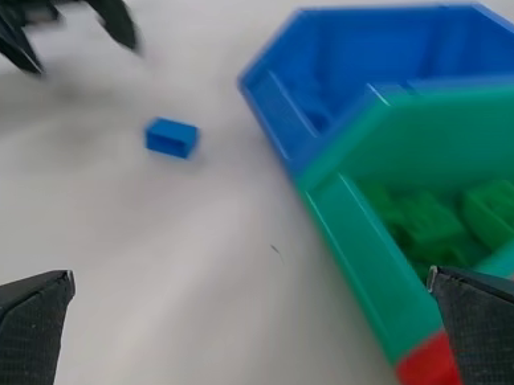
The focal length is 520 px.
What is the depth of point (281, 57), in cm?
35.1
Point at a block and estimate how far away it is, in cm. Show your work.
Location: (174, 138)
Edge pixels: (145, 131), (195, 144)
Span in the image = sqrt((195 - 145)**2 + (144 - 131)**2) = 52 px
Physical span ~ 3.3 cm
Depth = focal length * physical span / span in the image = 520 * 3.3 / 52 = 33.0 cm
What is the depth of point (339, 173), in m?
0.26
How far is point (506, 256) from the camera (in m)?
0.18
